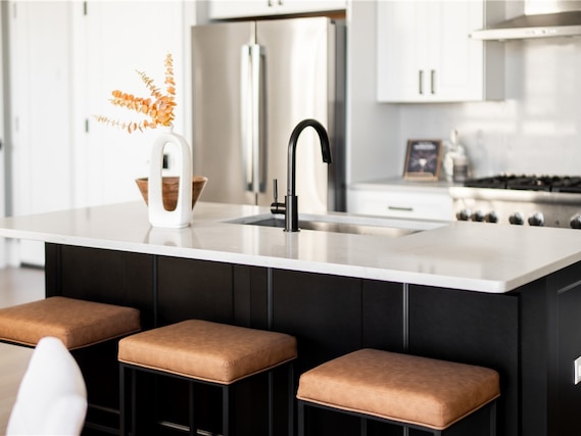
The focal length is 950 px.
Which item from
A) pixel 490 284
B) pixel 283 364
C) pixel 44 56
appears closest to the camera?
pixel 490 284

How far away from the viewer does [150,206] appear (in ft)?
11.4

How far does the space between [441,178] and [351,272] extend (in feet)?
10.5

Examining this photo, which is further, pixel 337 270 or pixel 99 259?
pixel 99 259

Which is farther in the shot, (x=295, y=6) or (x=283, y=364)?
(x=295, y=6)

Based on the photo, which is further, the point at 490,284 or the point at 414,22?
the point at 414,22

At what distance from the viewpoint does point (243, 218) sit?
375 cm

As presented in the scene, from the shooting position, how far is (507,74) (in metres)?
5.43

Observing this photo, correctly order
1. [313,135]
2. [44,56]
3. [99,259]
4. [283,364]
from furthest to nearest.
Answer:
[44,56], [313,135], [99,259], [283,364]

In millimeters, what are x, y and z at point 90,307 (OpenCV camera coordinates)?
(-708, 318, 3364)

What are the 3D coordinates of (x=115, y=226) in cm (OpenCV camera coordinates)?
(-64, 3, 350)

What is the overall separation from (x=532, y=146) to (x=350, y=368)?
3.16 metres

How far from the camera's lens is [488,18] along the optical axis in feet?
16.8

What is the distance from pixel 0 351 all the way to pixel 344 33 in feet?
8.27

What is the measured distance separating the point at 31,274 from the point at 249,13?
2.73 metres

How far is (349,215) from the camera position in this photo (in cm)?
376

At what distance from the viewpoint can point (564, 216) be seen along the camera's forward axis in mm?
4714

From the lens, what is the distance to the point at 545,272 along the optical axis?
2595 millimetres

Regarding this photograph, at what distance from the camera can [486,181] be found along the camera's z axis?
514 cm

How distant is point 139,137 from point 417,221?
305 cm

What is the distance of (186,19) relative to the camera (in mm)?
5711

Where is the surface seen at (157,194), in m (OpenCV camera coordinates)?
(-0.48, -0.08, 3.45)

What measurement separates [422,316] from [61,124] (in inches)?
176
